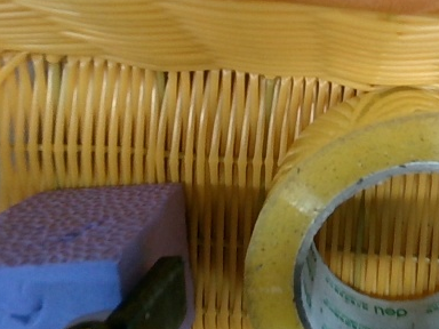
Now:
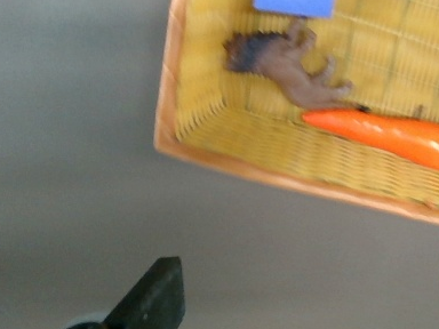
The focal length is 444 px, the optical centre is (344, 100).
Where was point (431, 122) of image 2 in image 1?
out of view
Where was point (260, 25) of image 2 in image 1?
hidden
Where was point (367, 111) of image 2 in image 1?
out of view
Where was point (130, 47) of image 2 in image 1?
out of view
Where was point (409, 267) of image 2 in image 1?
out of view
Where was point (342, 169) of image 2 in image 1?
out of view
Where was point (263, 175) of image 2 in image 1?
out of view
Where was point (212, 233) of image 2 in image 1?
out of view
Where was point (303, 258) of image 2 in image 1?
out of view
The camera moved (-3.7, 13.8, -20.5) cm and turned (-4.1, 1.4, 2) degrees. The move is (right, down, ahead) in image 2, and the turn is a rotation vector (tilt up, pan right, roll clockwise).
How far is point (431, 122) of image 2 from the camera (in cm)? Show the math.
Same point in image 1: out of view, so can't triangulate
Estimated depth ≈ 40.4 cm
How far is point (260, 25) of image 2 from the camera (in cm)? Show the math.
Same point in image 1: hidden, so can't triangulate
Estimated depth ≈ 39.6 cm
